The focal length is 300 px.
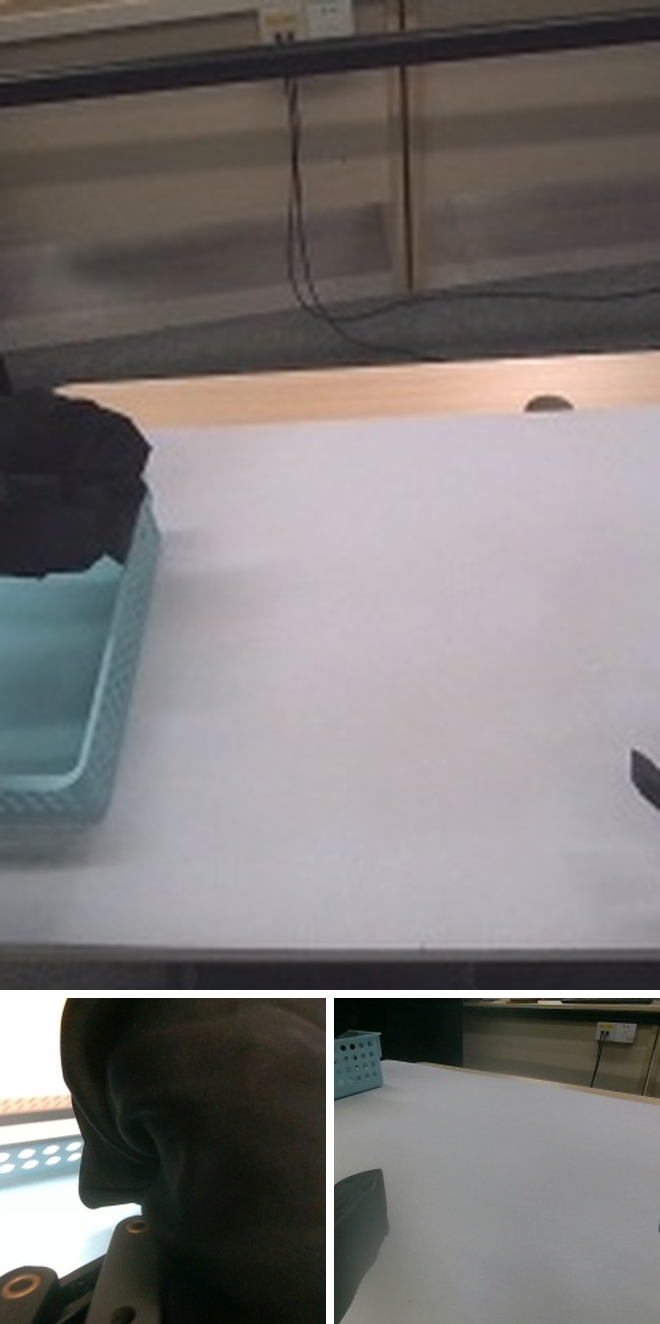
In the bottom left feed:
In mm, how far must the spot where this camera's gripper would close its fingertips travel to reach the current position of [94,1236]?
155

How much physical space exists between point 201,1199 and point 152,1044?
0.035 metres

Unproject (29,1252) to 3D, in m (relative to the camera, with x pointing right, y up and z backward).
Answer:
(-0.092, -0.064, -0.221)

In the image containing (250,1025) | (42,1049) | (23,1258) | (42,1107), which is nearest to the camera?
(250,1025)

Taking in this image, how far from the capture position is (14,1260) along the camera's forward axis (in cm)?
21.7

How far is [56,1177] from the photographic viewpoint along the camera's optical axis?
0.806ft

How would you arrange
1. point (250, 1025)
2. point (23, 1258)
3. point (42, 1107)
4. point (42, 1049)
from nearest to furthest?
point (250, 1025) < point (42, 1107) < point (23, 1258) < point (42, 1049)

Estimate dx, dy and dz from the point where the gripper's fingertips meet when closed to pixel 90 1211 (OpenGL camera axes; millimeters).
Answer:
(-82, -32, -130)

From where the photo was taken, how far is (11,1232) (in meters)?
0.223

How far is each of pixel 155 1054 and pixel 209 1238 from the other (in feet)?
0.135

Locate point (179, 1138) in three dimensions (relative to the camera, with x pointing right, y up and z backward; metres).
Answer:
(0.004, 0.005, -0.063)

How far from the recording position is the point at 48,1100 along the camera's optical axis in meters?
0.180

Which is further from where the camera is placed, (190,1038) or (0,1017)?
(0,1017)

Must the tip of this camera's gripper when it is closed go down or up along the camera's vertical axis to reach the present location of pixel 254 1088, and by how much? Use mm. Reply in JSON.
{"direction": "up", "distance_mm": 22}

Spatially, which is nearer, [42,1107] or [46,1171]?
[42,1107]

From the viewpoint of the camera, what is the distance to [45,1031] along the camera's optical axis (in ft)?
0.993

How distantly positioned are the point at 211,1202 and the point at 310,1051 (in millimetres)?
38

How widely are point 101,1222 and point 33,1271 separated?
0.170 m

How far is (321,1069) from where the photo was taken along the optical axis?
5.7 centimetres

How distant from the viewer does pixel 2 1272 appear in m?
0.212

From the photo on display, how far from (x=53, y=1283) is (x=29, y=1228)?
0.570ft

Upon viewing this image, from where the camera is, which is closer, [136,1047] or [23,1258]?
[136,1047]

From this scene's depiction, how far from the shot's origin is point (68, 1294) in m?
0.075

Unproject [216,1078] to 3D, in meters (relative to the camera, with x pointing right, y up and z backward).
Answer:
(0.011, 0.017, -0.059)

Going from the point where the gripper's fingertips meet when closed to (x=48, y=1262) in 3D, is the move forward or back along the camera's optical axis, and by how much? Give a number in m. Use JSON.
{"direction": "forward", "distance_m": 0.110}

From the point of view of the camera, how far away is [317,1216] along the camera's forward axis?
2.16 inches

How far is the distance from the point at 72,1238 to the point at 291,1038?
0.213m
